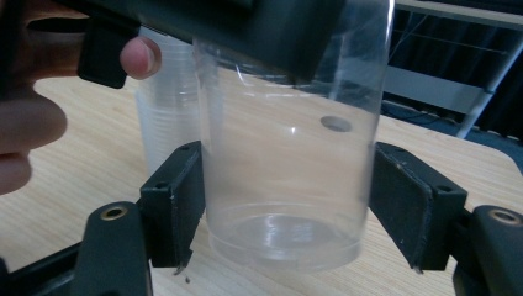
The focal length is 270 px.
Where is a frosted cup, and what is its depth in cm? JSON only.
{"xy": [289, 131], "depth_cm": 7.9}
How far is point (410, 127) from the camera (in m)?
0.44
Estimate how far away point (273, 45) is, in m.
0.05
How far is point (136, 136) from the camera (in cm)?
32.6
